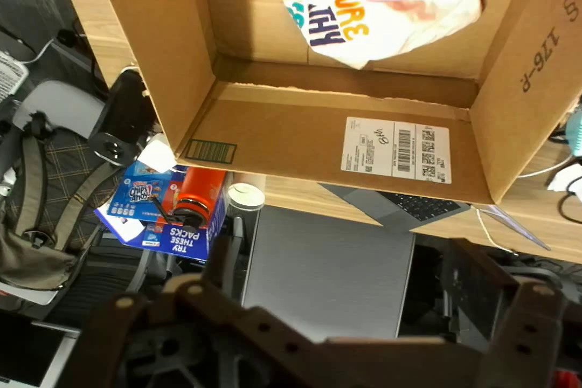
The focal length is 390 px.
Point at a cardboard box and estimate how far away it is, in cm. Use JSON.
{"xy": [258, 101], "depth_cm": 65.9}
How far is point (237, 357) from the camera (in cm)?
9.0
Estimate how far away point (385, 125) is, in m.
0.61
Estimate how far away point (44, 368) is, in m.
2.47
